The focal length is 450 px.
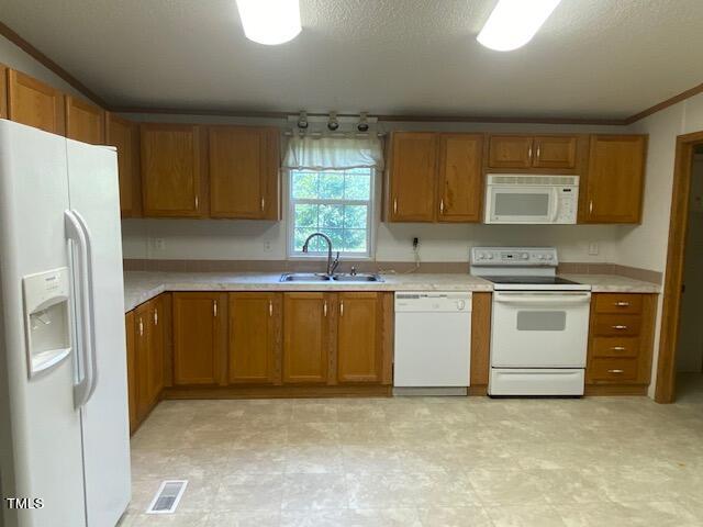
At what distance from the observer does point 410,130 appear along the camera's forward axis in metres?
3.92

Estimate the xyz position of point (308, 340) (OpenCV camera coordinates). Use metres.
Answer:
(-0.33, 0.59, 3.47)

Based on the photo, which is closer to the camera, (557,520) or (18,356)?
(18,356)

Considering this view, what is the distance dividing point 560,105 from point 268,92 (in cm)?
226

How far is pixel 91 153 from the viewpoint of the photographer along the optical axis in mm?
1727

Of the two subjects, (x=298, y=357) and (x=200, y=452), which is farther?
(x=298, y=357)

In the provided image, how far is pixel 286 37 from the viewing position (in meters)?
2.27

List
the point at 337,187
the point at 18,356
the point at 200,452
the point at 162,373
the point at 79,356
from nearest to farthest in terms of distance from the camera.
the point at 18,356 → the point at 79,356 → the point at 200,452 → the point at 162,373 → the point at 337,187

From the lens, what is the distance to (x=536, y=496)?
230cm

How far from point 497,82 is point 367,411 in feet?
8.05

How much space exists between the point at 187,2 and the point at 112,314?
1.42m

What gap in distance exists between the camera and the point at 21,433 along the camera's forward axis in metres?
1.33

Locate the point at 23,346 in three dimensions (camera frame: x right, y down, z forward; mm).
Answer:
(-954, 241, 1319)

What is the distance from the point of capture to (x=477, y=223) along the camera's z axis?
12.6 feet

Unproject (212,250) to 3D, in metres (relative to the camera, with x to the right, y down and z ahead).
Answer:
(-1.21, -0.11, 3.94)

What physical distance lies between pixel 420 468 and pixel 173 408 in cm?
184

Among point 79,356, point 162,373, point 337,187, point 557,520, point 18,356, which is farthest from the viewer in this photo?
point 337,187

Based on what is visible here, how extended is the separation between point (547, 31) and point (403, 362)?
237cm

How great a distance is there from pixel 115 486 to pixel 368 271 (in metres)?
2.52

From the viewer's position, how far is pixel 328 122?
3793 millimetres

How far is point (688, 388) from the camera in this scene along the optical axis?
3.89 metres

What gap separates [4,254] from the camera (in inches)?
49.8
